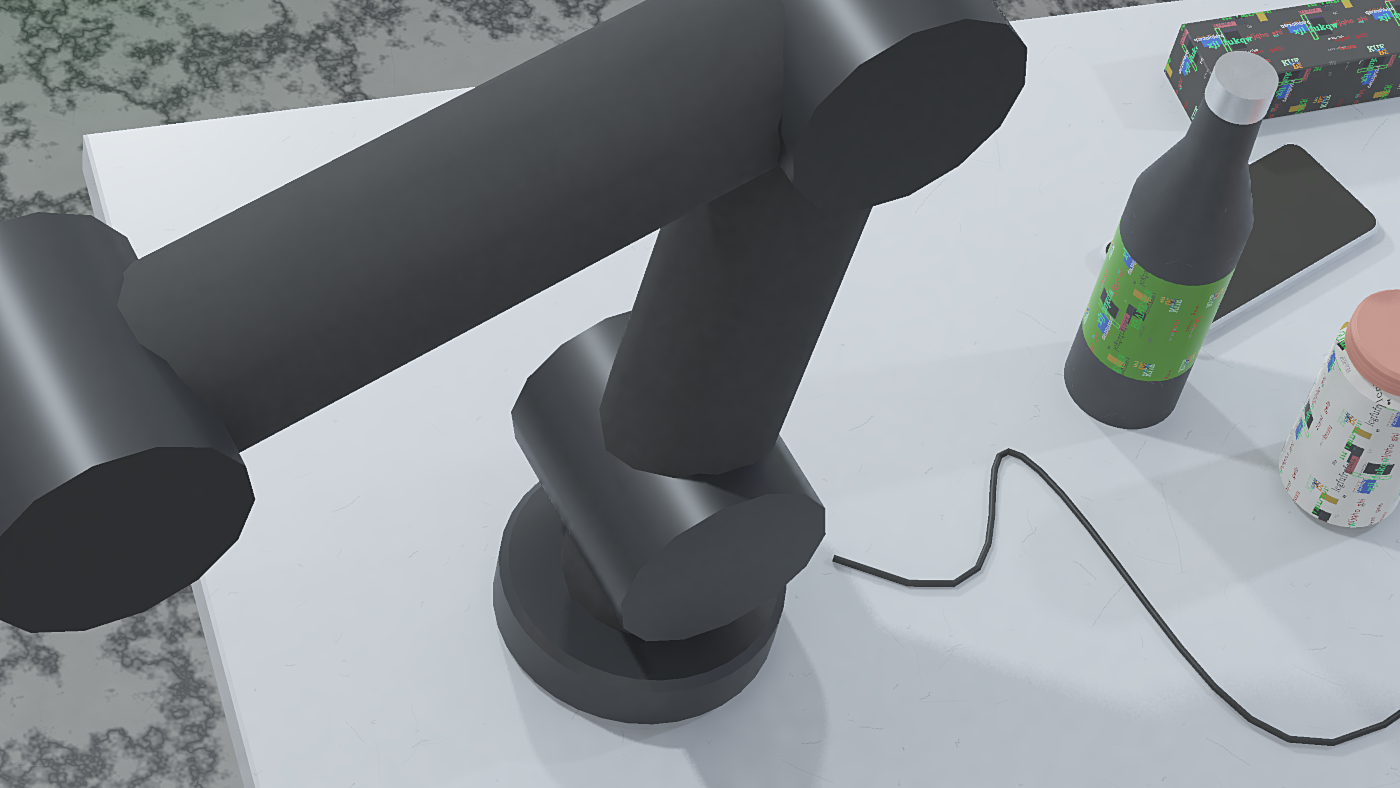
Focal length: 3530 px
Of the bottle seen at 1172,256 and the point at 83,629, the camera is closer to the point at 83,629.
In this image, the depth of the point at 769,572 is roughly 1.57 m.
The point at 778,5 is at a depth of 1.32 m.
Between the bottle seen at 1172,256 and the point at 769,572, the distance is 0.26 m.
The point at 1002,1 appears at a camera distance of 3.28 m.
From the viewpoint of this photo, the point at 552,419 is 1.55 m away.
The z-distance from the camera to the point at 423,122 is 1.29 m.
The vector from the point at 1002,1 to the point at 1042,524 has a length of 1.62 m.
